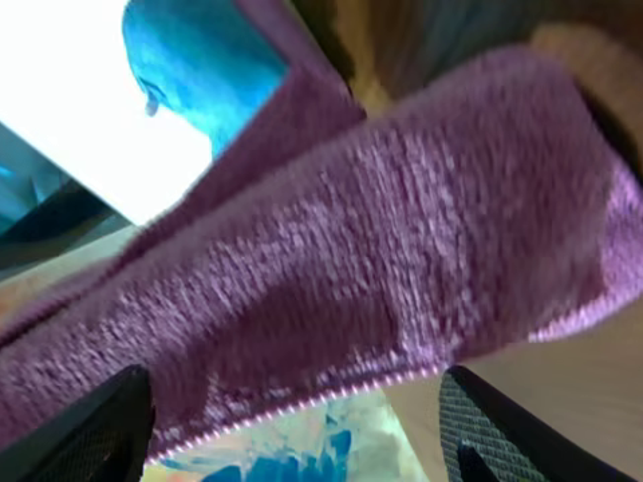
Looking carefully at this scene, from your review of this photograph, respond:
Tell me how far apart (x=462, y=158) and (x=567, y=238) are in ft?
0.12

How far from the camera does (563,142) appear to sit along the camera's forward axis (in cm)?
11.9

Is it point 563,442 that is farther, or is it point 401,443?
point 401,443

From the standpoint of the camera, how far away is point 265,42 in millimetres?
253

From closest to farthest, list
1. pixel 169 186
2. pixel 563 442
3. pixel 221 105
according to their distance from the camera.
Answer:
1. pixel 563 442
2. pixel 221 105
3. pixel 169 186

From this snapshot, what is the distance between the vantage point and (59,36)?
48.1 centimetres

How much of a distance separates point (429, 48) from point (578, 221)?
0.11 meters

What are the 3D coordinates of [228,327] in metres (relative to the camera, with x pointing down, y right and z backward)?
(0.024, -0.026, -0.119)

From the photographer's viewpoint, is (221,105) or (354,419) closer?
(221,105)

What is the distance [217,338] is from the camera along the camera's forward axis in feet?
0.39

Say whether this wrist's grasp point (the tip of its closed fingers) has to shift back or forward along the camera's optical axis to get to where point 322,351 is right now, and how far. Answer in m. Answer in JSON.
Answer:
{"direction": "forward", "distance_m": 0.027}

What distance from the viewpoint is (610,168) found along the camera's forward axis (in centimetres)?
12.2

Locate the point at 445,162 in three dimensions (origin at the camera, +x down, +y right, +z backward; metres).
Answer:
(-0.020, 0.032, -0.115)

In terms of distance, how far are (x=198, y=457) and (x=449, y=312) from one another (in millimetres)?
1040

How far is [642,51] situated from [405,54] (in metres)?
0.12

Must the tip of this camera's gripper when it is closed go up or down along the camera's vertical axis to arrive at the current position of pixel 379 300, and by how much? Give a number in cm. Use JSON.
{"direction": "up", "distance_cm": 1.8}

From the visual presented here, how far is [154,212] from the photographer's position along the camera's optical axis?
97.7cm

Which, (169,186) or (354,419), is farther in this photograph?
(354,419)

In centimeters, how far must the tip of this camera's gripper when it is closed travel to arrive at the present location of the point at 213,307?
3.6

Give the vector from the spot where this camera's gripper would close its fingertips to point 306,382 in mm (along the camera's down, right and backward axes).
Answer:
(5, 3, -27)

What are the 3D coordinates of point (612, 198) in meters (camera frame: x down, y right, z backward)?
(-0.011, 0.079, -0.123)

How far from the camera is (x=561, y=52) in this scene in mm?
129

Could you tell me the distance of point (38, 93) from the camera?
54.0 centimetres

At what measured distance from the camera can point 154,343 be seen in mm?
117

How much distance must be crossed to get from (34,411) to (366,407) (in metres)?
1.00

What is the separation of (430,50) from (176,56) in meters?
0.16

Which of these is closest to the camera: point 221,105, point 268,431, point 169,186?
point 221,105
